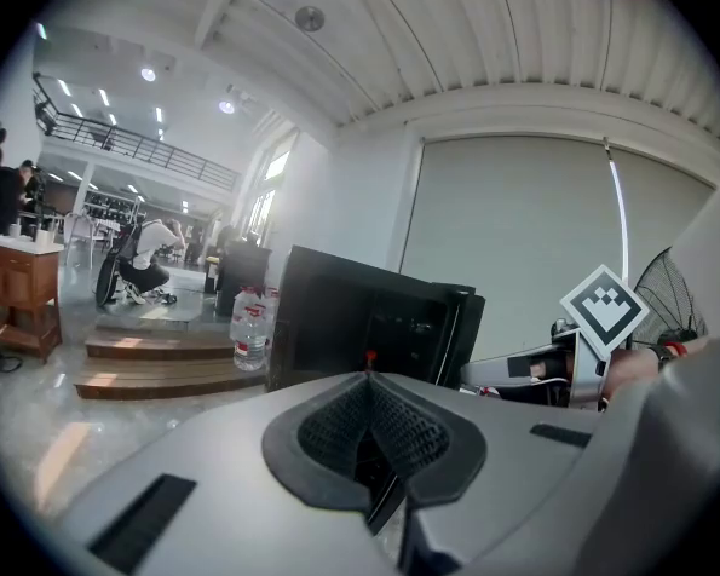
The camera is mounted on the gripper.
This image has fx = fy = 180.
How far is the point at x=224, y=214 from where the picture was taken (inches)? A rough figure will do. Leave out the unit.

152

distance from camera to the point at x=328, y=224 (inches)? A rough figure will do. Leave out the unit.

86

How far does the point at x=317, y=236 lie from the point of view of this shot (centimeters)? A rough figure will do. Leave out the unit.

229

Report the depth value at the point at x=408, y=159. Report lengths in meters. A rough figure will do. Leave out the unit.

1.66

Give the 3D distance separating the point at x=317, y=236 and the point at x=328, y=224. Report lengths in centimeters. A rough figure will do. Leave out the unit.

22

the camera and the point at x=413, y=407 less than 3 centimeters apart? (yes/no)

No.

